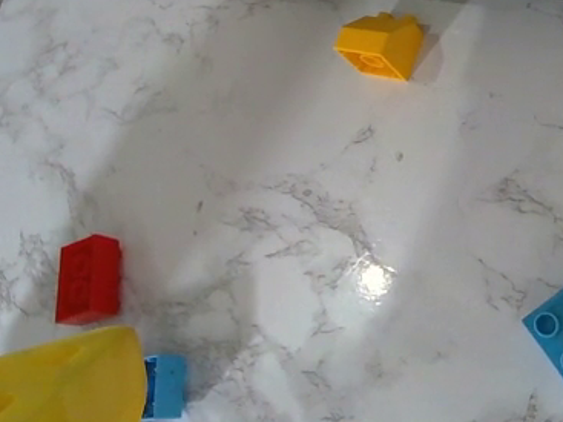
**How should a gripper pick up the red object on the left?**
Grip it gently but firmly on two opposite sides, then lift it straight up.

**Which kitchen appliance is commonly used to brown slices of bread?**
A toaster

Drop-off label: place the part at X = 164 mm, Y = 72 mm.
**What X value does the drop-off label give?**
The label gives an X value of 164 mm.

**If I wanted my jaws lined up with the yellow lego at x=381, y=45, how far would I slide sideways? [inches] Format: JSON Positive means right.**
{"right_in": 0.3}

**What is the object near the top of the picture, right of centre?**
It is a yellow toy building brick with a sloped side.

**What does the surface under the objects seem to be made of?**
It looks like white marble with grey veins, or a marble-effect material.

